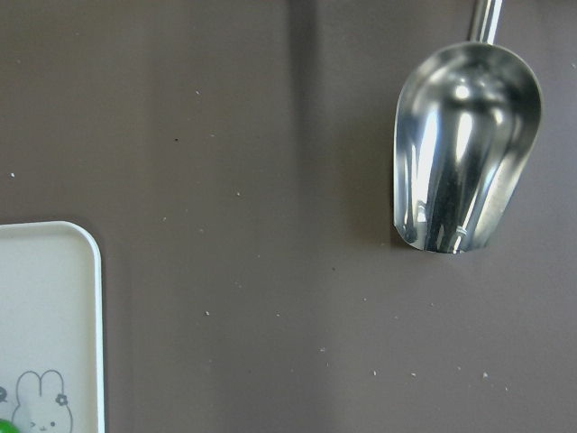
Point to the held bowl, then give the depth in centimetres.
I don't see any held bowl in this image.
